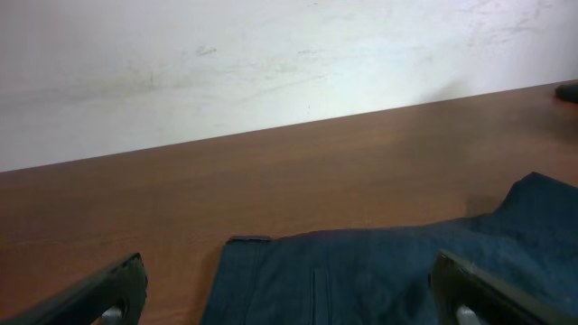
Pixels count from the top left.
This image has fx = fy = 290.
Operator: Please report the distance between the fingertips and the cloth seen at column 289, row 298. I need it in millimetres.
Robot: around 165 millimeters
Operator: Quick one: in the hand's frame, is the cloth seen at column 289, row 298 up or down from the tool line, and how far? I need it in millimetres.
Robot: down: 134 millimeters
